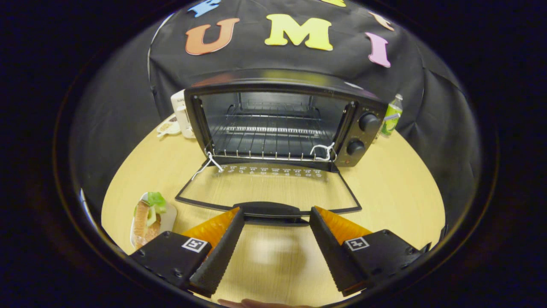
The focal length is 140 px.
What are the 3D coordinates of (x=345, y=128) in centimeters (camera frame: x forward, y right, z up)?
(18.5, 10.2, 5.3)

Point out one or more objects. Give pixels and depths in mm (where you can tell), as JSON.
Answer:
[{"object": "small dish", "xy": [168, 126], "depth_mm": 388}, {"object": "wooden table", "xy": [397, 188]}, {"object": "white appliance", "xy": [181, 114], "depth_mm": 266}, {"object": "green-labelled bottle", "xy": [391, 115]}, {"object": "food", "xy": [147, 217]}, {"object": "black toaster oven", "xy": [278, 120]}]

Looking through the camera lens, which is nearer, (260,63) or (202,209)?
(202,209)

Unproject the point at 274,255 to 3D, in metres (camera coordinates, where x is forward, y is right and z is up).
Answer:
(0.158, -0.003, -0.160)

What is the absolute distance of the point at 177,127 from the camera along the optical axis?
0.386 m

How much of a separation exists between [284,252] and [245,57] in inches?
30.40

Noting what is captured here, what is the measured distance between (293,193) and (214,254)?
19.6 cm

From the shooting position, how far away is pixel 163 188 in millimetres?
220

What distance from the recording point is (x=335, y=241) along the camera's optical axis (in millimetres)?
78

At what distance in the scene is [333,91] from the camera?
0.140 meters

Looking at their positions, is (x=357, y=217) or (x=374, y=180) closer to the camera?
(x=357, y=217)

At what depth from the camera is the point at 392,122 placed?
33.6cm

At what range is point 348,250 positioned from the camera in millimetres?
59

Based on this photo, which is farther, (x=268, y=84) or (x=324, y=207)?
(x=324, y=207)

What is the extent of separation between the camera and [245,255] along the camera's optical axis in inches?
6.05

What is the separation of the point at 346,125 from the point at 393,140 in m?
0.443

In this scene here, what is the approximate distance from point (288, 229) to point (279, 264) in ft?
0.221

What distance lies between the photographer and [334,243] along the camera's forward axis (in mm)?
75
